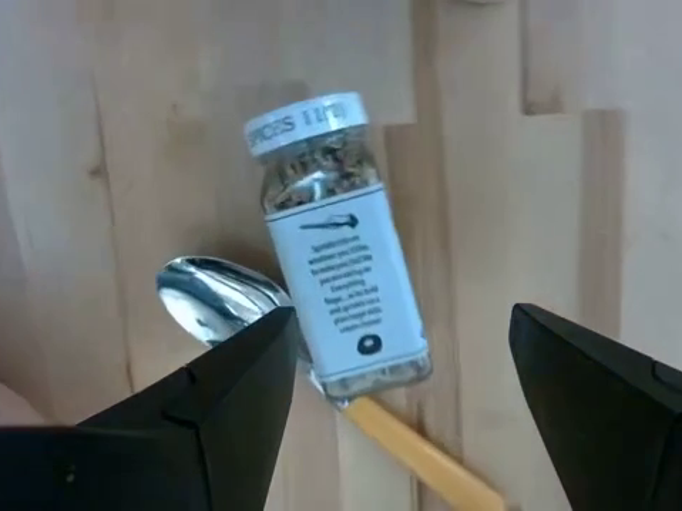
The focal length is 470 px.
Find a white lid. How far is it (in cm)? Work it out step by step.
Position in the image: (308, 124)
Opposite edges: (245, 139), (361, 103)
Size in the image = sqrt((361 - 245)**2 + (139 - 103)**2) = 121 px
True size ~ 4.1 cm
Depth = focal length * true size / size in the image = 470 * 4.1 / 121 = 15.9 cm
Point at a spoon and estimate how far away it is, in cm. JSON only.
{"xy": [217, 301], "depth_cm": 18.7}
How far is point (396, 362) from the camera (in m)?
0.164
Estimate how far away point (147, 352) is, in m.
0.211
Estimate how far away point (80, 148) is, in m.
0.194
